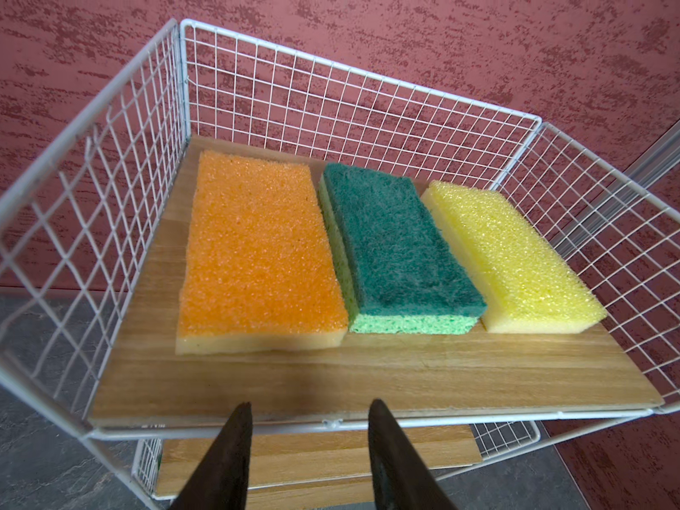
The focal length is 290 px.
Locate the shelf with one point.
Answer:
(51, 211)

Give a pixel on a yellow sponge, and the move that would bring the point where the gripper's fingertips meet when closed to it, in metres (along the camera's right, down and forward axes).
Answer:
[509, 260], offset (0.115, -0.047, 0.097)

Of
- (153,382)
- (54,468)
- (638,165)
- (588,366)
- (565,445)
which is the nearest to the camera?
(153,382)

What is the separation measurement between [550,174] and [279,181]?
559mm

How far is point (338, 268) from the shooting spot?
0.160 meters

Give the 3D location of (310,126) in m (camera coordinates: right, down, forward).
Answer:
(-0.042, -0.162, 0.382)

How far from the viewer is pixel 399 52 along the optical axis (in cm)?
34.4

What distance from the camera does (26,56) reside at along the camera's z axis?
0.267 metres

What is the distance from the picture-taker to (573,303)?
0.182 metres

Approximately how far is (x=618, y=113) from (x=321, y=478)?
2.059 feet

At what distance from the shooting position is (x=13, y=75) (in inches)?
10.80

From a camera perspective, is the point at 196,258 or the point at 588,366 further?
the point at 588,366

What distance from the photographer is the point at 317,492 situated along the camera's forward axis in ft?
1.402

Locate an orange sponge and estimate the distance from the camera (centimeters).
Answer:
(259, 256), 13.0 centimeters

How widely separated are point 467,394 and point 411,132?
36.0cm

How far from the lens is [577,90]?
437 millimetres

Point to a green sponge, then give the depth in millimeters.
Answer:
(395,246), 166 millimeters

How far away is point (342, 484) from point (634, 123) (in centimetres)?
70.4

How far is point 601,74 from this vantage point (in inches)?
16.81

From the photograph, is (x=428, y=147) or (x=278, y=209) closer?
(x=278, y=209)

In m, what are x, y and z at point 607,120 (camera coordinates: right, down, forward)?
(0.410, -0.195, 0.490)
